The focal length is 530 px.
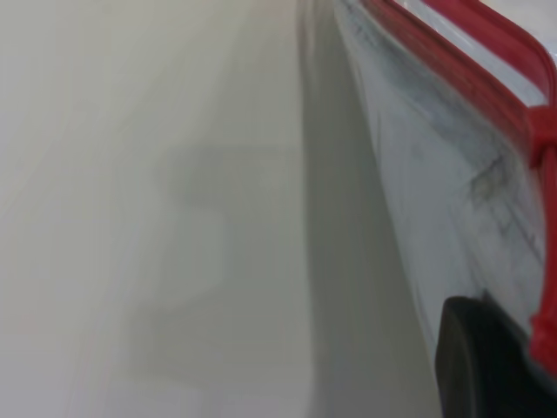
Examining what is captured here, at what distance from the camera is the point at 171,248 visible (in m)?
0.253

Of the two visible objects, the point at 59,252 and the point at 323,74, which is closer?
the point at 59,252

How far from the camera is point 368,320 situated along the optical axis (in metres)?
0.242

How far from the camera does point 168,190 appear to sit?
0.269 meters

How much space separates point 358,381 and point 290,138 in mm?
132

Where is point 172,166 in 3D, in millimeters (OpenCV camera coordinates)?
(-58, -25, 276)

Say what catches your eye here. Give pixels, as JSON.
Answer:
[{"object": "red zipper", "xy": [503, 43]}]

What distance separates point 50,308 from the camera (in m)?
0.233

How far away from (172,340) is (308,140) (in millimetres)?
128

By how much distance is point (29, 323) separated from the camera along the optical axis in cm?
23.0

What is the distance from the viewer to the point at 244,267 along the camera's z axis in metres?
0.251

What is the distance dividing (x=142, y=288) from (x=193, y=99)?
114mm

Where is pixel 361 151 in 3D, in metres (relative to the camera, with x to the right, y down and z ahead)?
(0.042, -0.035, 0.290)

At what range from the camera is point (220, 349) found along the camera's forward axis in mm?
230

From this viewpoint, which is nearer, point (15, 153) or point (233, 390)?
point (233, 390)

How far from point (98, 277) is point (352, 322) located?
0.383ft

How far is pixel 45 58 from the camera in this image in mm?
305
